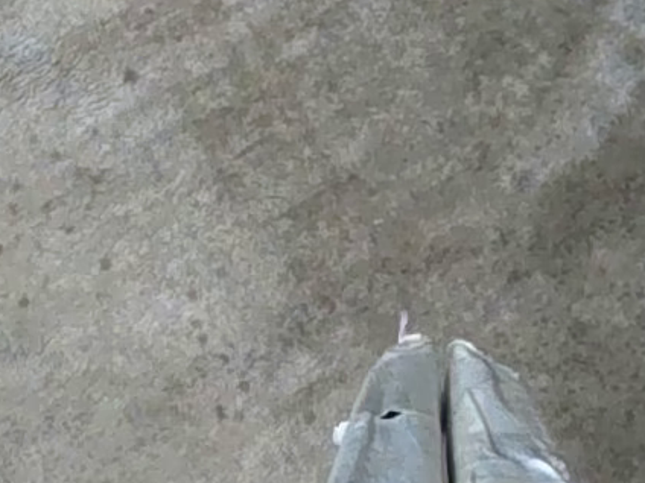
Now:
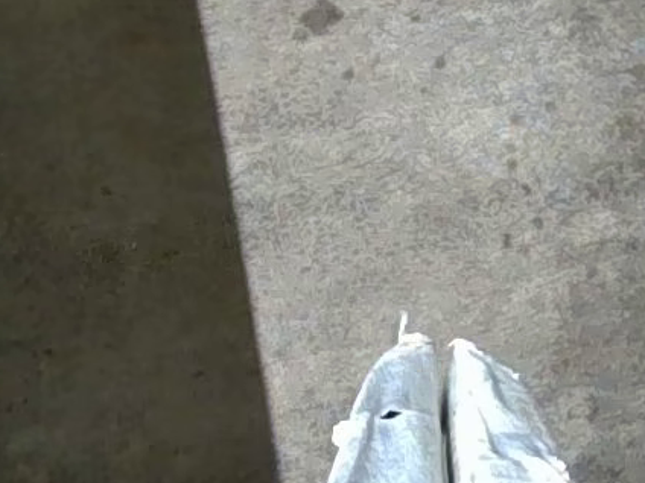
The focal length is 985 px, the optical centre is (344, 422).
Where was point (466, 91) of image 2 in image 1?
[138, 283]
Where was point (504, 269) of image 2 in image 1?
[226, 440]
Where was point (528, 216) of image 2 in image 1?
[233, 383]
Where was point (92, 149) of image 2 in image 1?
out of view
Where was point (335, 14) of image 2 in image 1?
out of view
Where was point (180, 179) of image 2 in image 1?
out of view
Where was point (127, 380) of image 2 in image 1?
out of view
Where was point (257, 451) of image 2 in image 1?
out of view
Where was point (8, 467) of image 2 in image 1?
out of view
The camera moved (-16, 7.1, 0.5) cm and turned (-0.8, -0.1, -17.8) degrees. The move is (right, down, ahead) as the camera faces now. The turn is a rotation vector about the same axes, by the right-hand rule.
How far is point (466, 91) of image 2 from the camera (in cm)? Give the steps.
Same point in image 1: (138, 283)
Lens distortion: small
Corrected for the turn = (138, 283) rotated by (0.8, 0.1, 17.8) degrees = (194, 213)
Shift in x = 194 − 466 = -272 px
Pixels from centre = 194 − 344 = -150 px
Depth = (focal length × move right − pixels from centre × move ahead) / shift = (985 × (-16) − (-150) × 0.5) / (-272) = (-15760 − (-75)) / (-272) = -15685 / (-272) = 57.7 cm
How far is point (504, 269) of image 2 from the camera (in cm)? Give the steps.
Same point in image 1: (226, 440)
Lens distortion: small
Corrected for the turn = (226, 440) rotated by (0.8, 0.1, 17.8) degrees = (230, 390)
Shift in x = 230 − 504 = -274 px
Pixels from centre = 230 − 344 = -114 px
Depth = (focal length × move right − pixels from centre × move ahead) / shift = (985 × (-16) − (-114) × 0.5) / (-274) = (-15760 − (-57)) / (-274) = -15703 / (-274) = 57.3 cm
